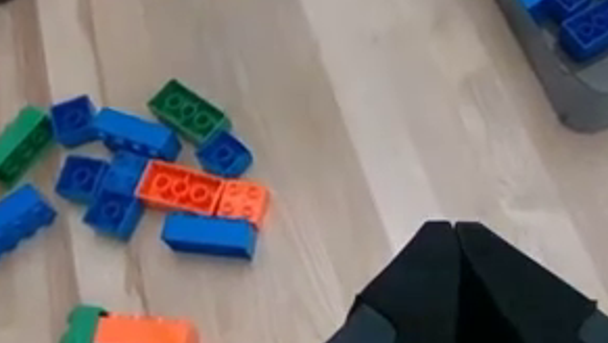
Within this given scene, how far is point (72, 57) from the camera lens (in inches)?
25.08

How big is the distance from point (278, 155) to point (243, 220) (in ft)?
0.23

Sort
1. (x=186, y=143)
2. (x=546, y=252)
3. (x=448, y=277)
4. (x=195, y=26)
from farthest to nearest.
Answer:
(x=195, y=26), (x=186, y=143), (x=546, y=252), (x=448, y=277)

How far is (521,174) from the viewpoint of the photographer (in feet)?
1.76

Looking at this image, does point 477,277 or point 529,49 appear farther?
point 529,49

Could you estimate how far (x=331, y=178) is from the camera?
1.826 ft

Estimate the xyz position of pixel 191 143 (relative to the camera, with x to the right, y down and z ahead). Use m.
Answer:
(-0.091, -0.024, 0.582)

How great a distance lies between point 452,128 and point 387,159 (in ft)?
0.20

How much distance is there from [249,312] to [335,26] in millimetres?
265

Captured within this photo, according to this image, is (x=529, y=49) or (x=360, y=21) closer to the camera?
(x=529, y=49)

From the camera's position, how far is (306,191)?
555 millimetres

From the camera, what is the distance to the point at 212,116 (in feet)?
1.89

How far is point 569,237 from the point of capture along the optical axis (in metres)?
0.51

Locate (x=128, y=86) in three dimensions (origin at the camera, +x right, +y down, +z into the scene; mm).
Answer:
(-151, -75, 617)

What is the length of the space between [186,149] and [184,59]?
92 mm

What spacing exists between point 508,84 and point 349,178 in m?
0.16

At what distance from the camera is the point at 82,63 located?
632 mm

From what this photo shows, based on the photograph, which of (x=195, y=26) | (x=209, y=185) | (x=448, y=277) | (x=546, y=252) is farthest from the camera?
(x=195, y=26)

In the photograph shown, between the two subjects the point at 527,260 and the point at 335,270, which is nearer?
the point at 527,260

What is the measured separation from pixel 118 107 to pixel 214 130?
0.327 ft

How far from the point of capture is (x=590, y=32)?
0.55 m

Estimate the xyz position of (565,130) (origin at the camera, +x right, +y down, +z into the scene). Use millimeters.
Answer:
(220, -34, 547)

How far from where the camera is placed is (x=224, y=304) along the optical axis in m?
0.53
